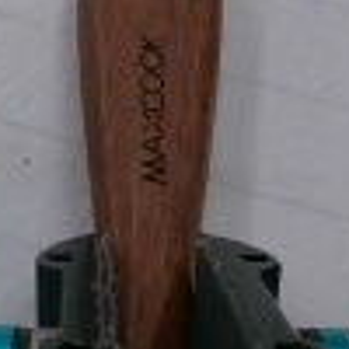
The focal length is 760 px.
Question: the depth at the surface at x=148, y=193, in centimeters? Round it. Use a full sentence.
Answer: From the lens, the surface at x=148, y=193 is about 10 centimeters away.

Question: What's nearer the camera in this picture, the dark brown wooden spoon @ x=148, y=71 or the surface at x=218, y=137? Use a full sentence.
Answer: Between the dark brown wooden spoon @ x=148, y=71 and the surface at x=218, y=137, the one closer to the camera is the dark brown wooden spoon @ x=148, y=71.

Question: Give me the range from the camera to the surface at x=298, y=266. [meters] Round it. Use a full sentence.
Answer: The camera is separated from the surface at x=298, y=266 by 0.12 meters.

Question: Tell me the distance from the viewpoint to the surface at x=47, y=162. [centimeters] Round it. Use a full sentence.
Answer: The surface at x=47, y=162 sits 13 centimeters from the camera.

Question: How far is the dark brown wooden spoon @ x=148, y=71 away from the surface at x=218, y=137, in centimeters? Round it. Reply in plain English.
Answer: Straight-line distance, the dark brown wooden spoon @ x=148, y=71 to the surface at x=218, y=137: 3 centimeters.

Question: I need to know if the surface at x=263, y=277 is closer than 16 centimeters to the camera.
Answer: Yes.

